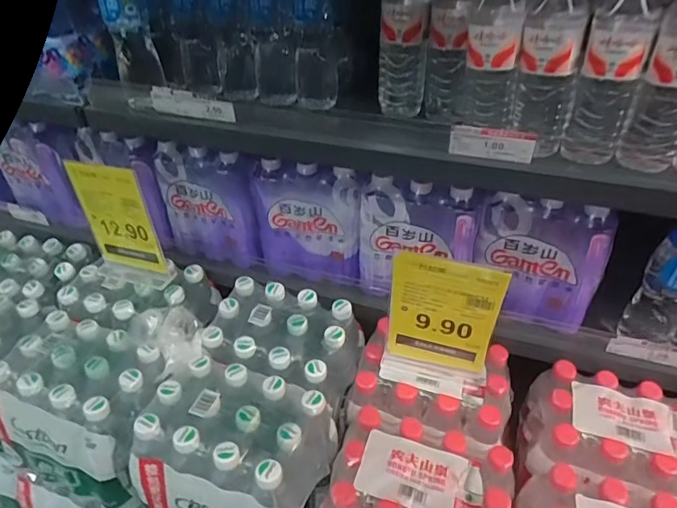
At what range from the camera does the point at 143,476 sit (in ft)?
2.206

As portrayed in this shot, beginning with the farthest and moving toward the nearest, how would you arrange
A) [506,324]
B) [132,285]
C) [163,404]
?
[132,285]
[506,324]
[163,404]

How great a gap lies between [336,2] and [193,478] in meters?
0.660

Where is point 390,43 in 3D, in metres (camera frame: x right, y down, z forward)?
(0.068, -0.277, 0.650)

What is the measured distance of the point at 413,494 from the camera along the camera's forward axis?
61.6cm

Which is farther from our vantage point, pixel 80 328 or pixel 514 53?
pixel 80 328

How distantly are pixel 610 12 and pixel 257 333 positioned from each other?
61.9 cm

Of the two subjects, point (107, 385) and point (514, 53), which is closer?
point (514, 53)

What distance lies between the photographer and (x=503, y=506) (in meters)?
0.608

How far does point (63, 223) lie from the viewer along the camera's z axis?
1.001 metres

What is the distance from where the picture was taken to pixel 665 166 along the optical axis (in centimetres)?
57.0

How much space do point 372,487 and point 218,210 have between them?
50.0 cm

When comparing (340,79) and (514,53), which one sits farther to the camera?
(340,79)

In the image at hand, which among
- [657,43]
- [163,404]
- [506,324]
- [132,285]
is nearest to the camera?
[657,43]

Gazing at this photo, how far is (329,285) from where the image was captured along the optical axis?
0.866 m

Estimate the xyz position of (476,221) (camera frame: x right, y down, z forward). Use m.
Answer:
(0.198, -0.047, 0.708)

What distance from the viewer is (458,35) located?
2.053ft

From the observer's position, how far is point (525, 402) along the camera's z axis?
2.782 ft

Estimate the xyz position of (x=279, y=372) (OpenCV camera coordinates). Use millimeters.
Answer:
(-91, 182, 756)

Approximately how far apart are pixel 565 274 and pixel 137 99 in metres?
0.686

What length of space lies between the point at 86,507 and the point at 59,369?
9.90 inches

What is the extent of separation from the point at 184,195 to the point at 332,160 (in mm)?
297

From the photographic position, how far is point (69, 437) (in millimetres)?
708
